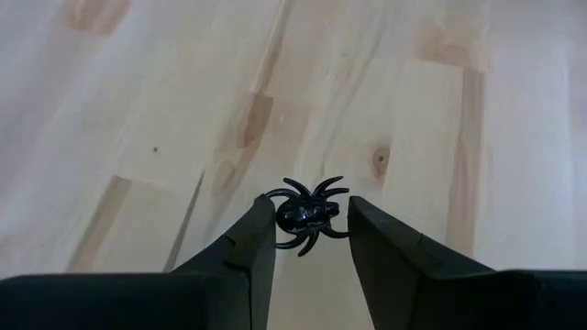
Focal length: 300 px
[INFO] range to the black plastic spider @ column 305, row 217 (millimetres): 103
[INFO] range to the spot at column 475, row 118 (millimetres): 154
[INFO] range to the tabletop @ column 138, row 109 (millimetres): 160
[INFO] range to the spot at column 46, row 136 (millimetres): 156
[INFO] range to the spot at column 401, row 96 (millimetres): 160
[INFO] range to the spot at column 41, row 150 (millimetres): 153
